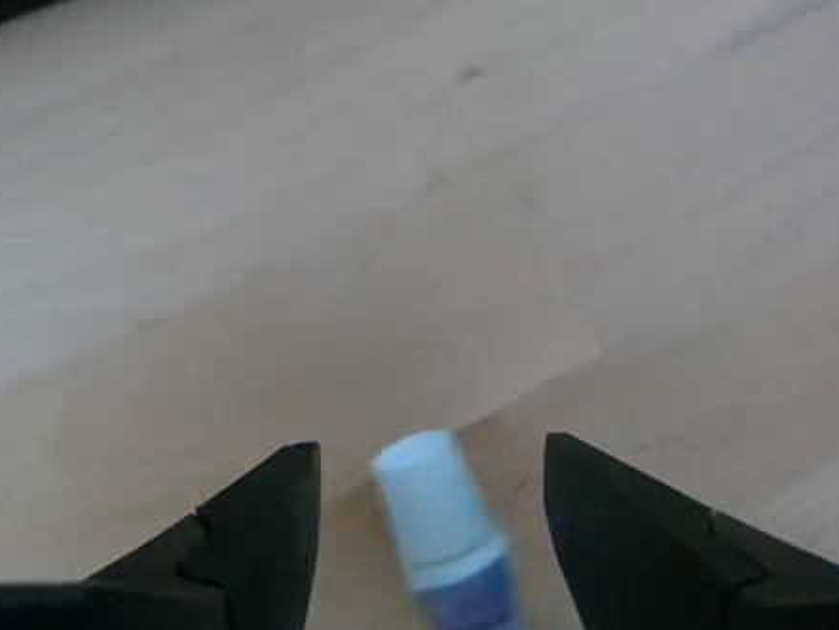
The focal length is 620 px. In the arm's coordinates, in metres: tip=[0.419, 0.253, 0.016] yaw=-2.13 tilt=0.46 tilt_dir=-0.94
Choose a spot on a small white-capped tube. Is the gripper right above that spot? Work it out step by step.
Small white-capped tube: at (433, 522)
Going straight down, the gripper lands at: (416, 450)
Offset right in the image ≈ 0.002 m
Offset up in the image ≈ -0.013 m
Image right, in the arm's axes = (cos(yaw), sin(yaw)) = (cos(-2.13), sin(-2.13)) = (-0.531, -0.848)
Image up, in the arm's axes = (-sin(yaw), cos(yaw)) = (0.848, -0.531)
Move = offset right × image right + offset up × image up = 0.002 × (-0.531, -0.848) + (-0.013) × (0.848, -0.531) = (-0.012, 0.005) m
New position = tip + move = (0.419, 0.253) + (-0.012, 0.005) = (0.407, 0.258) m
Length of the move = √((-0.012)² + 0.005²) = 0.013 m
Lined up (within 0.02 m)? 0.013 < 0.02, so yes
